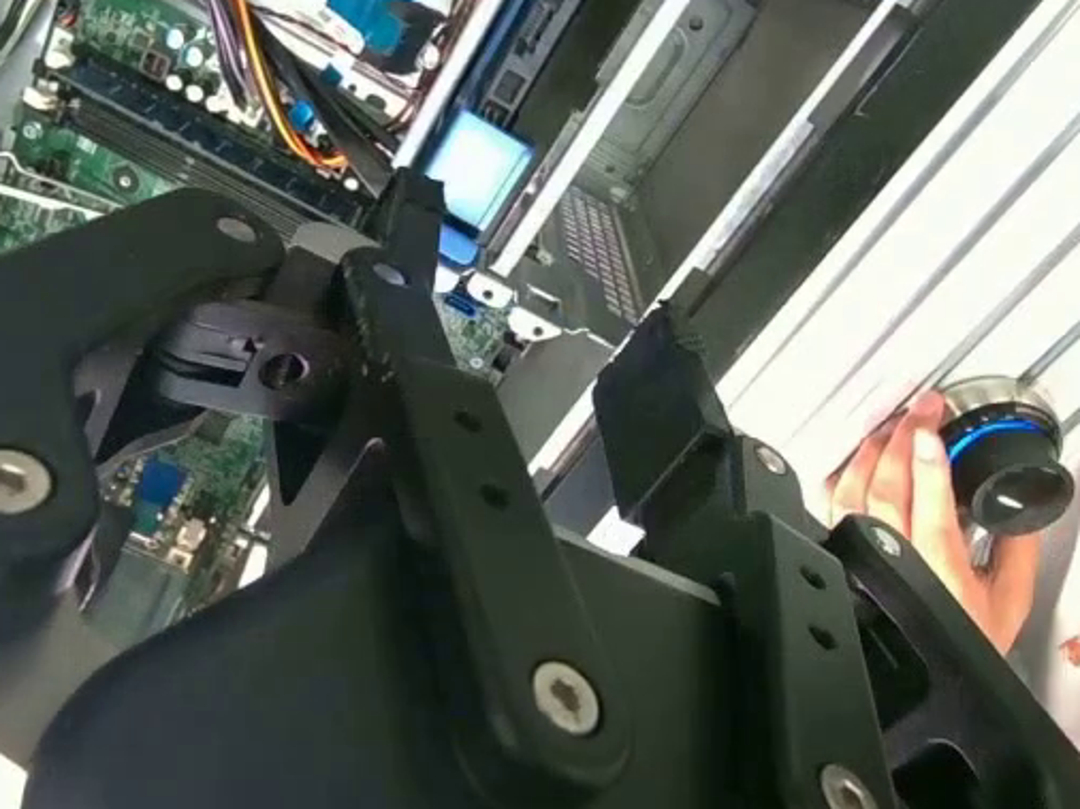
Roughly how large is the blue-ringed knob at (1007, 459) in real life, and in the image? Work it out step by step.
True span ≈ 7.8 cm
Edge pixels: (987, 375), (1025, 533)
Span in the image = √((1025 - 987)² + (533 - 375)²) = 163 px
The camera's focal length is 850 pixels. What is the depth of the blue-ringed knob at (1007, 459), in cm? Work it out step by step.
Depth = focal length · true span / span in the image = 850 · 7.8 / 163 = 40.7 cm
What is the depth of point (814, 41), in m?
0.255
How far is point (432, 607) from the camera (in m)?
0.071
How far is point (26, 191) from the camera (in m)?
0.368
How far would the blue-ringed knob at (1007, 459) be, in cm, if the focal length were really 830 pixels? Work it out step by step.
Depth = focal length · true span / span in the image = 830 · 7.8 / 163 = 39.7 cm
